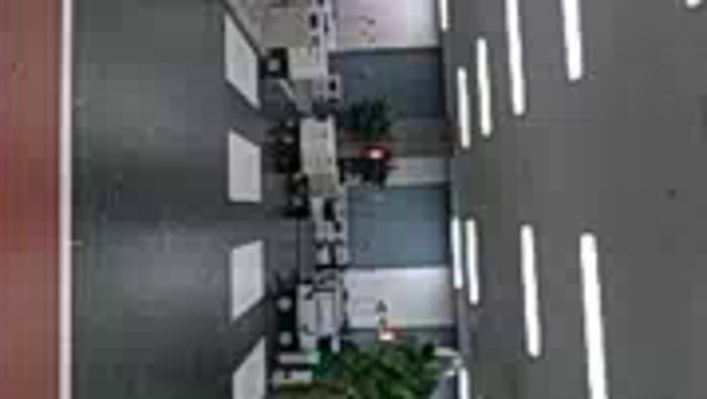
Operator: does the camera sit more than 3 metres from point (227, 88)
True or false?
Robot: True.
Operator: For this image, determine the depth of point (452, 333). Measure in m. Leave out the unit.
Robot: 11.9
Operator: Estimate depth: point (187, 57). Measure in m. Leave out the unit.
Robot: 5.3
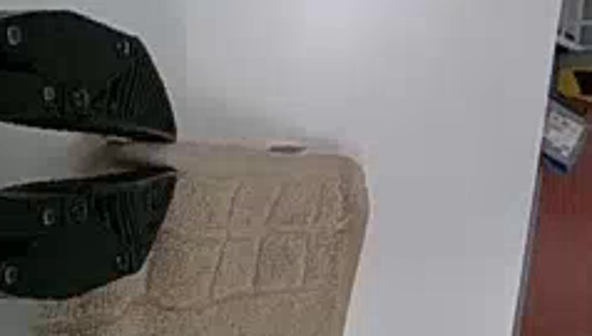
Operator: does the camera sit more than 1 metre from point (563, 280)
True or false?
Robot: True.
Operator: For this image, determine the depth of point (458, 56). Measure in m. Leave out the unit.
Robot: 0.4
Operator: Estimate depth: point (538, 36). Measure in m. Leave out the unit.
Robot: 0.4
